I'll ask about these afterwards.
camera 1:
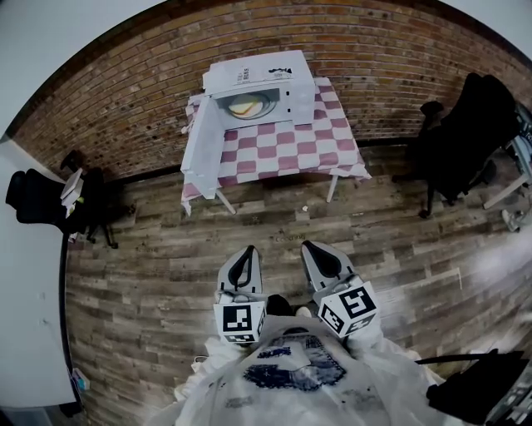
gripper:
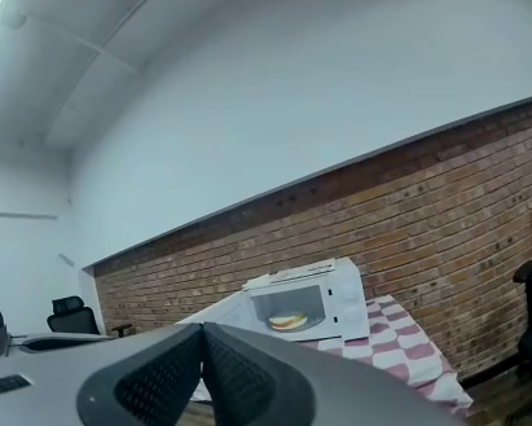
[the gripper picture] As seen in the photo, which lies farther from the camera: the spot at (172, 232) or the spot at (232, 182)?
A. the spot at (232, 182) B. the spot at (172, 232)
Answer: B
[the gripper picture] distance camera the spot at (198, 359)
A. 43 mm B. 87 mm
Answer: B
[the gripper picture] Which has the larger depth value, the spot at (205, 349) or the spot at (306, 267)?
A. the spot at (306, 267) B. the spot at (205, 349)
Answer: A
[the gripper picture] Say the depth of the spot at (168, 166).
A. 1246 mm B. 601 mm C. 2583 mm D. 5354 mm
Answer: A
